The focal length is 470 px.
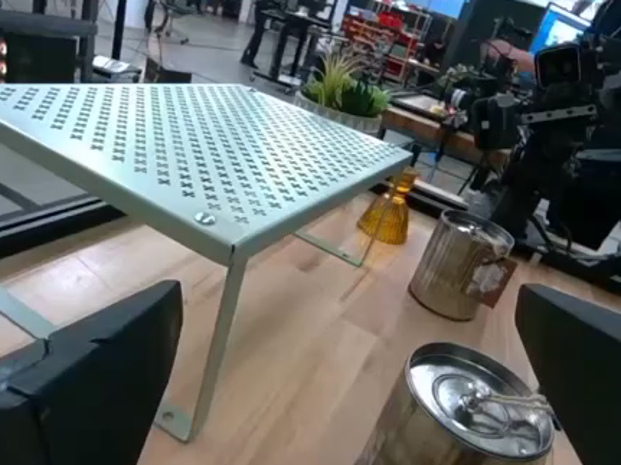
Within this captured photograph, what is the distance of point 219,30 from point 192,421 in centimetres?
384.6

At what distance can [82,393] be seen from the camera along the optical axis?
0.226ft

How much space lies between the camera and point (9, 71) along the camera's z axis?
2.062 m

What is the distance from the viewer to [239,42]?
3583mm

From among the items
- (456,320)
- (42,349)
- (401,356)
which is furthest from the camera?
(456,320)

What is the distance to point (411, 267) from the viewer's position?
0.561 m

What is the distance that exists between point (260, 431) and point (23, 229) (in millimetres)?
252

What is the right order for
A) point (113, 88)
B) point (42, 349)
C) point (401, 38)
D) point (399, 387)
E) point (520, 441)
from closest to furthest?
1. point (42, 349)
2. point (520, 441)
3. point (399, 387)
4. point (113, 88)
5. point (401, 38)

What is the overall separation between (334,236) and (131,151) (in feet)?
1.118

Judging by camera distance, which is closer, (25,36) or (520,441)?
(520,441)

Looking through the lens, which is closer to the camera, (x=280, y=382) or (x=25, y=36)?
(x=280, y=382)

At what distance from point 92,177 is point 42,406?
0.609ft

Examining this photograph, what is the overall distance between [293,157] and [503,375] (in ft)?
0.646

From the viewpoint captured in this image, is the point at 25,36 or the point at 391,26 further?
the point at 391,26

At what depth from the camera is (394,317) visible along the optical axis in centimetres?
44.7

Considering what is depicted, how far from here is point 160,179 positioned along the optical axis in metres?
0.238

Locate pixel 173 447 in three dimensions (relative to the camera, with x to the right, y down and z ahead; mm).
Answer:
(-76, 120, 259)

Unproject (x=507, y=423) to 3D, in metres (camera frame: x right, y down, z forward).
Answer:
(0.094, 0.091, 0.220)

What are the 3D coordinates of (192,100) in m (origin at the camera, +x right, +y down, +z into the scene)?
(-0.105, -0.117, 0.413)

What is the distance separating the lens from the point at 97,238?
420 millimetres

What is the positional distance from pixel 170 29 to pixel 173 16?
0.493ft

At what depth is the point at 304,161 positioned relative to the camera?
33.6cm

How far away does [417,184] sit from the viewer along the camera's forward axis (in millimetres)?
823
